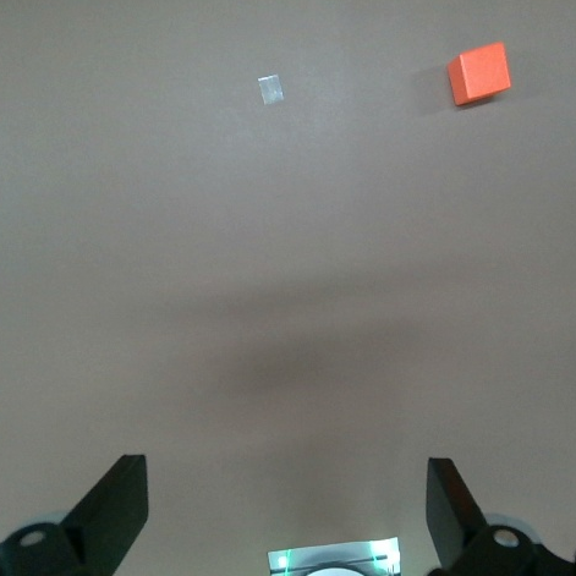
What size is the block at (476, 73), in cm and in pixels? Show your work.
True span ≈ 6.2 cm
Opposite edges: (450, 81), (506, 65)
Span in pixels = √((506 - 450)² + (81 - 65)²) = 58 px
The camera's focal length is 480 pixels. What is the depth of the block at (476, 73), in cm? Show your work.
Depth = focal length · true span / span in pixels = 480 · 6.2 / 58 = 51.3 cm
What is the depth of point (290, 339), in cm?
63.0
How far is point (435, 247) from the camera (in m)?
0.609
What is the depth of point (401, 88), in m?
0.566
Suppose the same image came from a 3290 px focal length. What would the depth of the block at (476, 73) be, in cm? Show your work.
Depth = focal length · true span / span in pixels = 3290 · 6.2 / 58 = 351.7 cm
